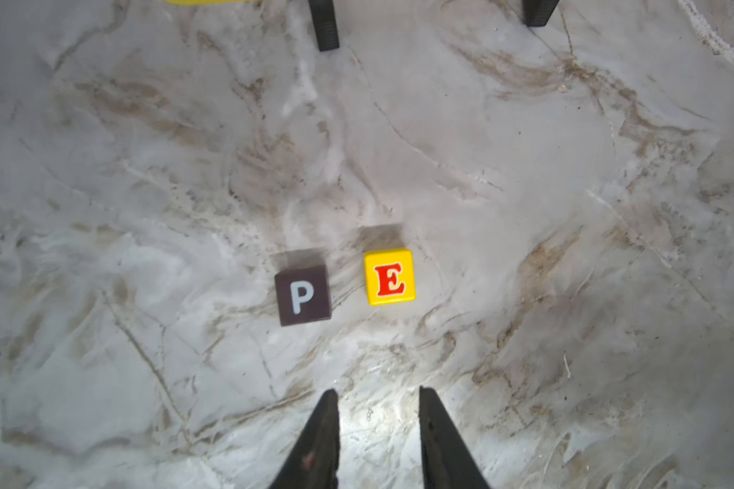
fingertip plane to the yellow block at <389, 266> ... 0.086 meters.
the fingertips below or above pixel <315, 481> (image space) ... Above.
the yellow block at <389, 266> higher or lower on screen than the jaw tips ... Higher.
